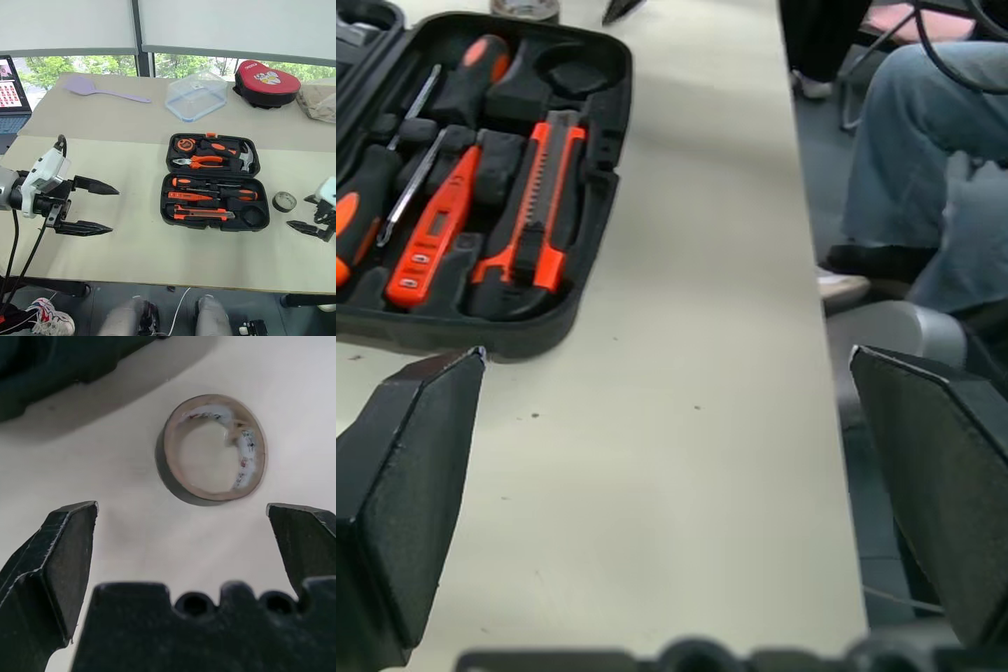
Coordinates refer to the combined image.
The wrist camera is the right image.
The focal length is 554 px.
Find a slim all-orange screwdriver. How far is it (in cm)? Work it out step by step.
Location: (437, 232)
Opposite edges: (420, 217), (456, 235)
Apparent span = sqrt((456 - 420)^2 + (235 - 217)^2) = 40 px
True span ≈ 1.9 cm
Distance from the camera = focal length * true span / apparent span = 554 * 1.9 / 40 = 26.3 cm
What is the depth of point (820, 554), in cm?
19.9
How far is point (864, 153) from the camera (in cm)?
104.4
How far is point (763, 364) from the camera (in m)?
0.245
